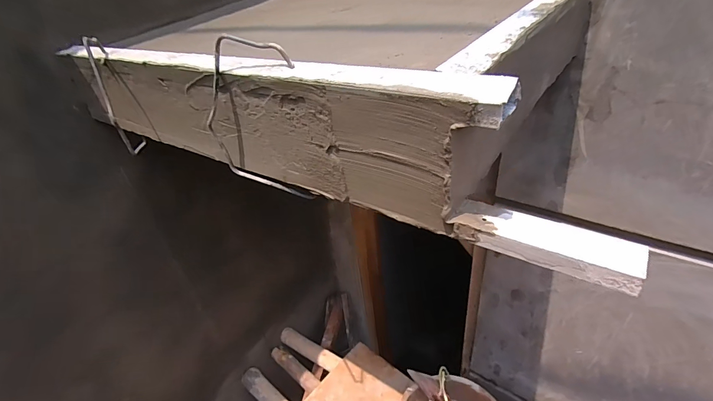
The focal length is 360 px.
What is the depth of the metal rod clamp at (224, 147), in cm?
39.4
